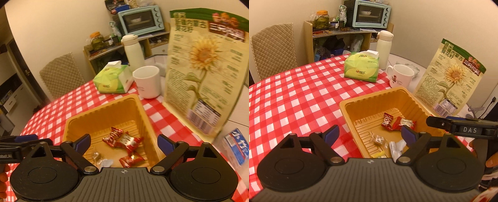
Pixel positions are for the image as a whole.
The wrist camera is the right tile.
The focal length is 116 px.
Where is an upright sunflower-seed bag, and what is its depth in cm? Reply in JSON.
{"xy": [450, 81], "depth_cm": 32.6}
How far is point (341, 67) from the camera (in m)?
0.524
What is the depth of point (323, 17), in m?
0.842
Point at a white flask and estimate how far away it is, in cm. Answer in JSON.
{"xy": [384, 46], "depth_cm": 48.1}
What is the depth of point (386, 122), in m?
0.315
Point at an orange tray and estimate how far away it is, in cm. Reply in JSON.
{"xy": [348, 109], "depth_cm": 28.4}
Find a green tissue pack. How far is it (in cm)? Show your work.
Position in the image: (361, 68)
Opposite edges: (344, 62), (379, 67)
Apparent size = sqrt((379 - 344)^2 + (67 - 62)^2) = 35 px
Real size ≈ 13.3 cm
Distance from the camera = focal length * real size / apparent size = 116 * 13.3 / 35 = 44.1 cm
